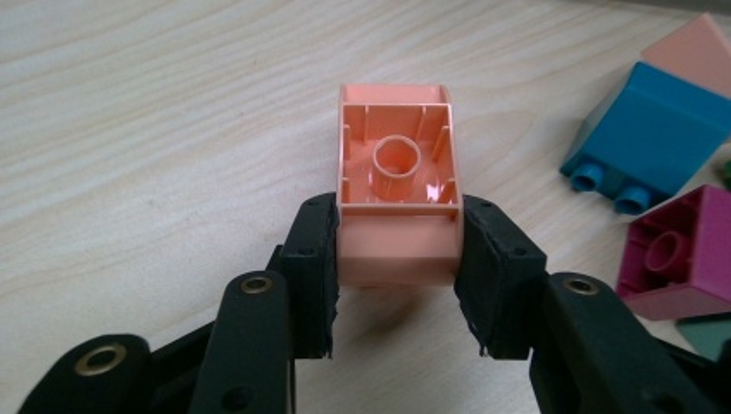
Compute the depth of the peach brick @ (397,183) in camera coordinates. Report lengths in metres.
About 0.098 m.
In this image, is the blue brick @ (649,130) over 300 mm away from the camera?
No.
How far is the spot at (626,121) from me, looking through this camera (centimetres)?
About 11.8 cm.
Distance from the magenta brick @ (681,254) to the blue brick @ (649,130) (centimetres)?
About 4.0 cm.
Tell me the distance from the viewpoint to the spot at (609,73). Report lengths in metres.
About 0.158 m.
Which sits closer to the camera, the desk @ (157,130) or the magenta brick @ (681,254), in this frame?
The magenta brick.
